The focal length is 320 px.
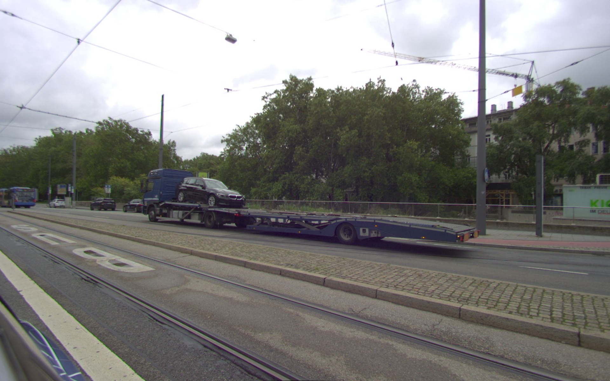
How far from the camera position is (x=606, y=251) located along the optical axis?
926cm

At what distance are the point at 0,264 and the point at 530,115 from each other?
52392mm

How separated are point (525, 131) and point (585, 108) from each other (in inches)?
253

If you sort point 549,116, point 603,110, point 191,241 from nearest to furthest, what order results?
point 191,241
point 603,110
point 549,116

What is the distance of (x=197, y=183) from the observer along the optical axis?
17180mm

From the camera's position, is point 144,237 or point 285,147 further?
point 285,147

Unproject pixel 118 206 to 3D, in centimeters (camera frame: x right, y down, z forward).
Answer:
(-2703, 249, 4719)

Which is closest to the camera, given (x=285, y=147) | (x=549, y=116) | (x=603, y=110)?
(x=603, y=110)

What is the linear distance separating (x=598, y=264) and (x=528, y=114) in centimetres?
4344

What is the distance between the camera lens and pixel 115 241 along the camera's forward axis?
1048cm

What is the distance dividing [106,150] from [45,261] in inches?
2825

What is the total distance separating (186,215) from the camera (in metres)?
16.2

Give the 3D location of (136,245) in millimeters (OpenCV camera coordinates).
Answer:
(-4942, 1639, 9539)

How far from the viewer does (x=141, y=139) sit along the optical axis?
72.2m

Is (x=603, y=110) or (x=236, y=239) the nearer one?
(x=236, y=239)

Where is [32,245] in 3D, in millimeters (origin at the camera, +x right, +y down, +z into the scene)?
(-8007, 1620, 9481)

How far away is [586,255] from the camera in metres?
9.32

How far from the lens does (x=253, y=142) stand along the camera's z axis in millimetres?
67386

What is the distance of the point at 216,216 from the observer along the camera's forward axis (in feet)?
47.9

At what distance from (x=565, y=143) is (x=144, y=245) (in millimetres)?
62578

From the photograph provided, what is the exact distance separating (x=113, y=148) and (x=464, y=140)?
71.7 meters

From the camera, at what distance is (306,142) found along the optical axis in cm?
5893

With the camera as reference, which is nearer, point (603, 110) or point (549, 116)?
point (603, 110)
